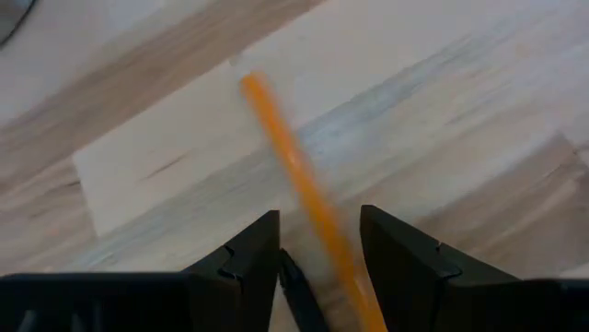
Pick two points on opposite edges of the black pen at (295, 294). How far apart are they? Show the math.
Physical span ≈ 1.1 cm
Edge pixels: (286, 299), (310, 288)
Span in pixels = √((310 - 286)² + (299 - 288)²) = 26 px
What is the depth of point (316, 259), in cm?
11.6
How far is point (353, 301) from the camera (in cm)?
11.1
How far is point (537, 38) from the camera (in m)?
0.108
